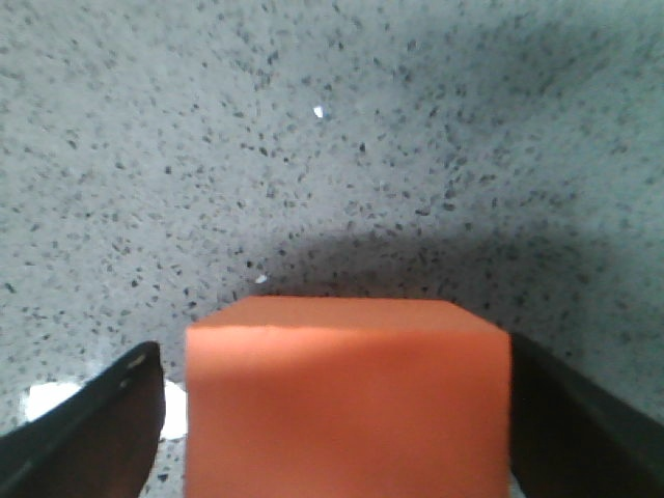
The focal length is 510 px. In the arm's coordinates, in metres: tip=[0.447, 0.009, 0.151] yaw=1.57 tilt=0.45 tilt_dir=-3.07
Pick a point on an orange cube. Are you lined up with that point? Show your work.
Orange cube: pixel (324, 396)
Where the gripper would land: (341, 377)
Gap right in the picture ~ -0.002 m
Gap up in the picture ~ 0.001 m
Picture right, in the arm's axes = (cos(yaw), sin(yaw)) = (cos(1.57), sin(1.57)) = (0.001, 1.000)
Picture up, in the arm's axes = (-sin(yaw), cos(yaw)) = (-1.000, 0.001)
Move = gap right * picture right + gap up * picture up = -0.002 * (0.001, 1.000) + 0.001 * (-1.000, 0.001) = (-0.001, -0.002) m
Goal = tip + move = (0.447, 0.009) + (-0.001, -0.002) = (0.446, 0.007) m
Distance to move = sqrt((-0.001)**2 + (-0.002)**2) = 0.002 m
Lined up (within 0.02 m)? 0.002 < 0.02, so yes
